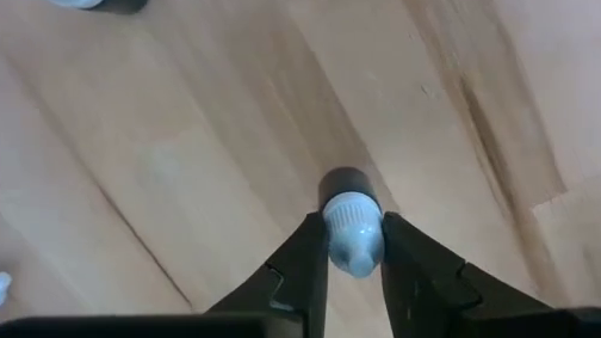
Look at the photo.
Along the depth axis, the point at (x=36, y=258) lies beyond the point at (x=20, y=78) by 2.3 cm.
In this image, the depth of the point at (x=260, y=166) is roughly 14.4 cm.
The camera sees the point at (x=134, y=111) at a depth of 14.0 cm.
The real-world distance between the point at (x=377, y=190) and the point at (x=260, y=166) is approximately 4.4 cm.
